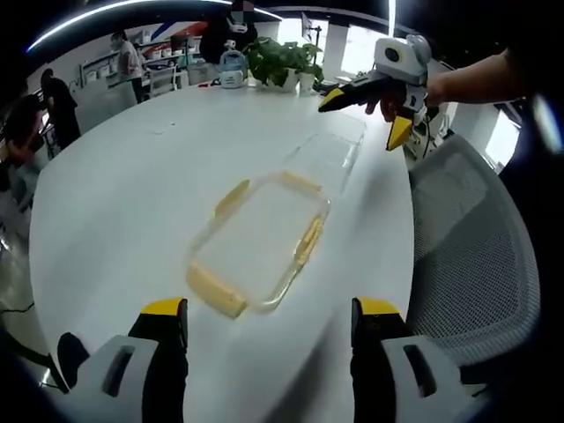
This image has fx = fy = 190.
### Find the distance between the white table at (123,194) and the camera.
About 22.9 centimeters.

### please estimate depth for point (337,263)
About 19.1 centimeters.

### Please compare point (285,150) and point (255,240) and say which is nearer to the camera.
Point (255,240).

